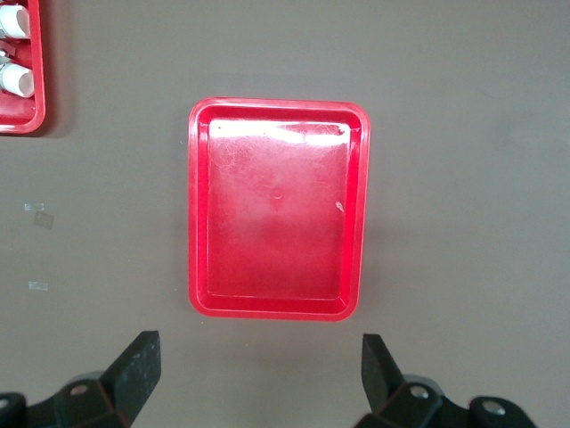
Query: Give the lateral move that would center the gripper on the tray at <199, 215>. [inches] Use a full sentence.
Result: Relative to the jaws, the side-to-side position of the tray at <199, 215> is 4.7 inches left.
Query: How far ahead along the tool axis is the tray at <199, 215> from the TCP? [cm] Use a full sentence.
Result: The along-axis distance from the fingertips to the tray at <199, 215> works out to 36.9 centimeters.
